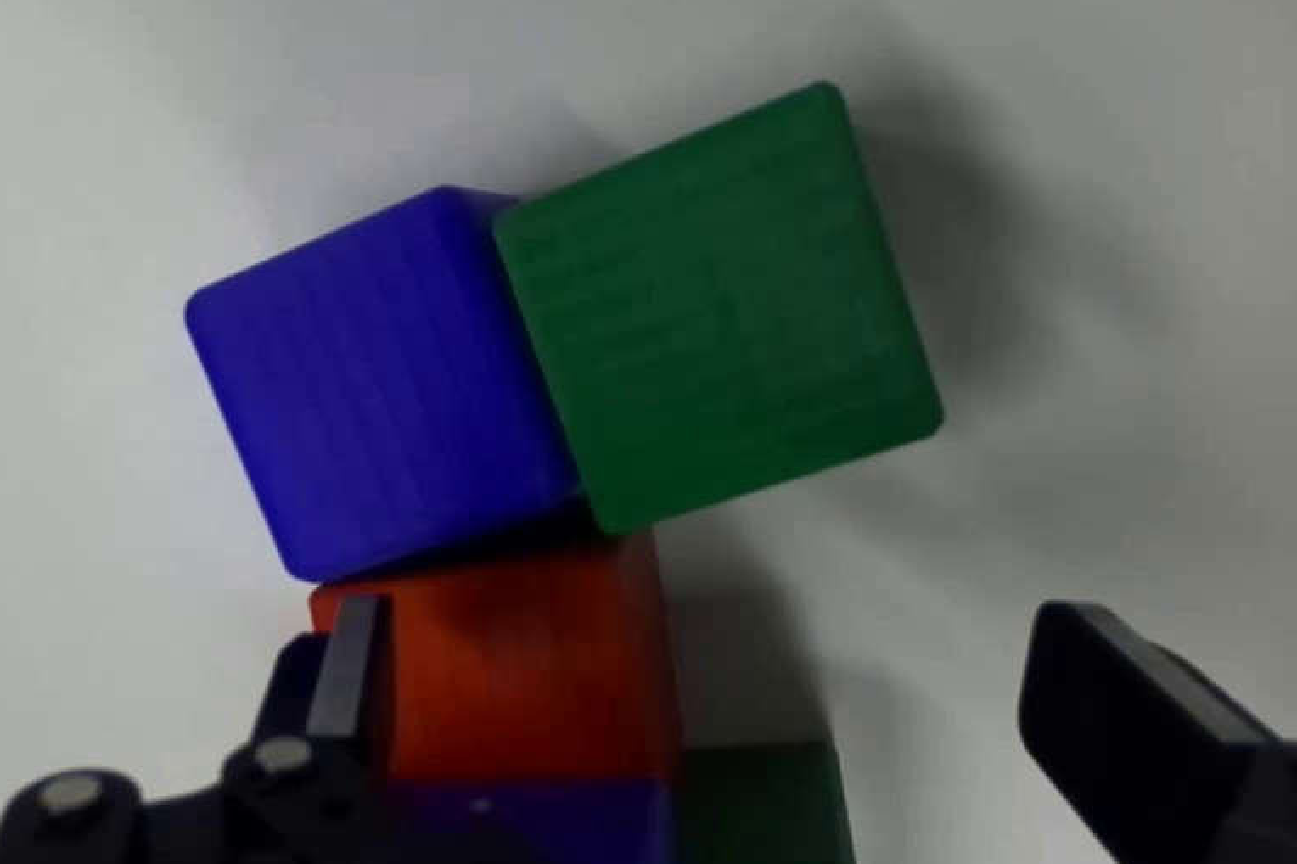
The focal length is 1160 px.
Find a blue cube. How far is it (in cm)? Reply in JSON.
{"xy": [387, 386], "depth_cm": 17.4}
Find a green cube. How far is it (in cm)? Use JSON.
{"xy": [724, 308], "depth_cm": 16.0}
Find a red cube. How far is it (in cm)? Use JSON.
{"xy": [522, 673], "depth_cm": 17.8}
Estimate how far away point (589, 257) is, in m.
0.163
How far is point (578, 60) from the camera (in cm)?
20.5
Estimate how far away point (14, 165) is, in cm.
23.4
